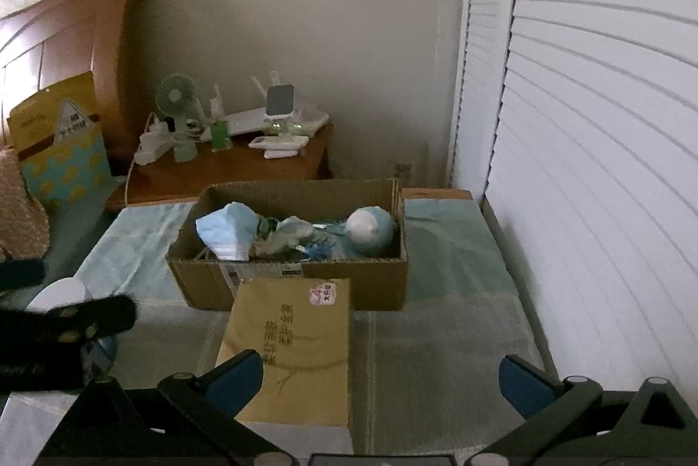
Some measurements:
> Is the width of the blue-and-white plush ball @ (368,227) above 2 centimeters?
yes
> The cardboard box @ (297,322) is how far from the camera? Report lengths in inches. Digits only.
10.1
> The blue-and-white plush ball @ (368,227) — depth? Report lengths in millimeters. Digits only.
337
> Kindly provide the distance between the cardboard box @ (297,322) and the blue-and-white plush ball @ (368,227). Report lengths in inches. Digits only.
4.8
